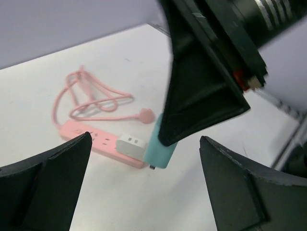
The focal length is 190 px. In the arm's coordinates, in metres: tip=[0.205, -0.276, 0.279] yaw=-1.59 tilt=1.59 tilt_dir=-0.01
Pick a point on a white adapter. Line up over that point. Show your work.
White adapter: at (130, 145)
Where the gripper would land: (131, 218)
Gap right in the picture ≈ -0.015 m
Gap up in the picture ≈ 0.109 m
Picture right, in the arm's axes = (cos(yaw), sin(yaw)) = (cos(-1.59), sin(-1.59)) = (-0.019, -1.000)
Picture up, in the arm's axes = (-sin(yaw), cos(yaw)) = (1.000, -0.019)
Move = gap right × picture right + gap up × picture up = -0.015 × (-0.019, -1.000) + 0.109 × (1.000, -0.019) = (0.109, 0.013) m
New position = tip + move = (0.205, -0.276) + (0.109, 0.013) = (0.314, -0.263) m
Length of the move = √(0.109² + 0.013²) = 0.110 m
Lined up to begin with (within 0.02 m)? 0.110 ≥ 0.02, so no
